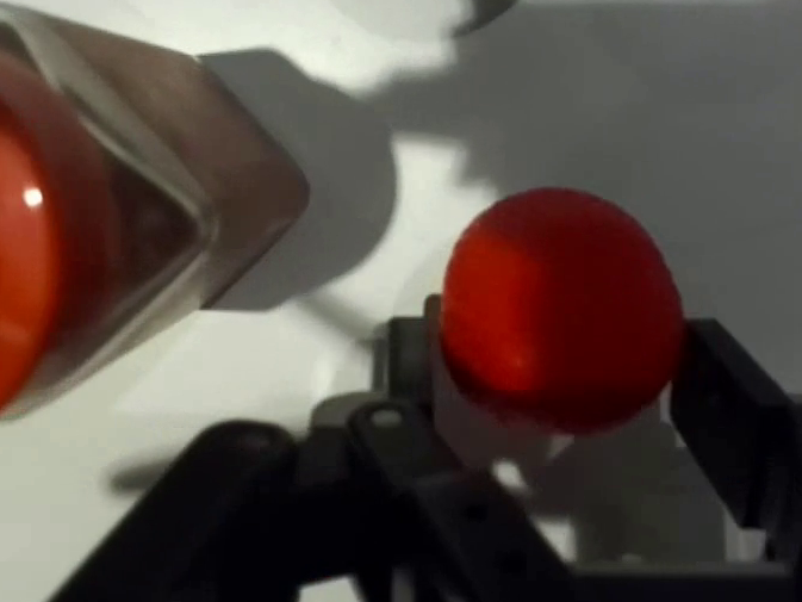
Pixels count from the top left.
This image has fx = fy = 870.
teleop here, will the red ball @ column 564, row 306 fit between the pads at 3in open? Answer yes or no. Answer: Yes.
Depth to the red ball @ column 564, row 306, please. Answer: 5.5in.
